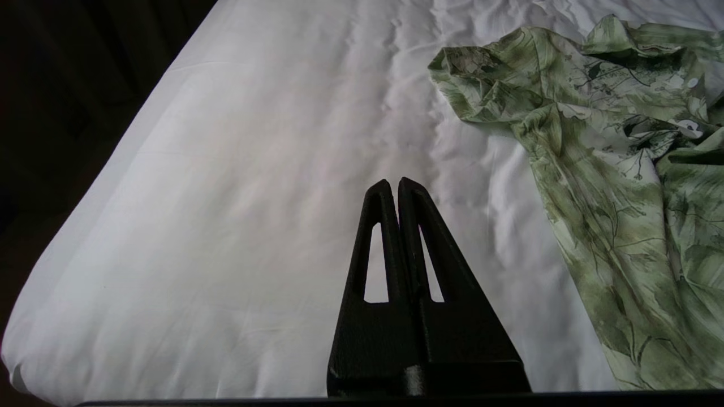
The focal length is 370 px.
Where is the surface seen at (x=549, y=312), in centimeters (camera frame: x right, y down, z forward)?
(16.0, 8.9, 31.2)

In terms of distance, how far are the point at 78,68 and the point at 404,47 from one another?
43.89 inches

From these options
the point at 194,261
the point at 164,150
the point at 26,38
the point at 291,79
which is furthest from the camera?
the point at 26,38

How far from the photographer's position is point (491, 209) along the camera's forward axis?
0.376m

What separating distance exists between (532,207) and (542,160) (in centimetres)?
5.7

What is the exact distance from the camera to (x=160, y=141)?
0.350m

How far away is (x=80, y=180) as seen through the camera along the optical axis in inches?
46.98

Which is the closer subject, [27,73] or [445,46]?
[445,46]

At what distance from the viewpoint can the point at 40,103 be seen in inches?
40.24

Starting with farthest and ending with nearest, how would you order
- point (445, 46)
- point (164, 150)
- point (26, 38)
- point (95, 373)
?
point (26, 38)
point (445, 46)
point (164, 150)
point (95, 373)

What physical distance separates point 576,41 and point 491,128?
0.294 m

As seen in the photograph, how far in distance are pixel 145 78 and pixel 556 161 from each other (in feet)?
4.925

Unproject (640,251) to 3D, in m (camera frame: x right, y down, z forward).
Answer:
(0.266, 0.041, 0.349)

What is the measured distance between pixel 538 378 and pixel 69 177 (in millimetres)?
1390

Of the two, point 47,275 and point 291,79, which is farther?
point 291,79

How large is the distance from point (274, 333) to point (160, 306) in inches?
3.30

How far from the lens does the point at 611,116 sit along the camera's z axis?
16.55 inches

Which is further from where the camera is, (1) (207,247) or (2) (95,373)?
(1) (207,247)

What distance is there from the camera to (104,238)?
28.6cm

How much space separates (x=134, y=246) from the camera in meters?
0.285

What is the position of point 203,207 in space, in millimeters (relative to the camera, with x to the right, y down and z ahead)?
(-138, -1, 318)

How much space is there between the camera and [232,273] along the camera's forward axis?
0.287 metres

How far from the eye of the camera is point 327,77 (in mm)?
469
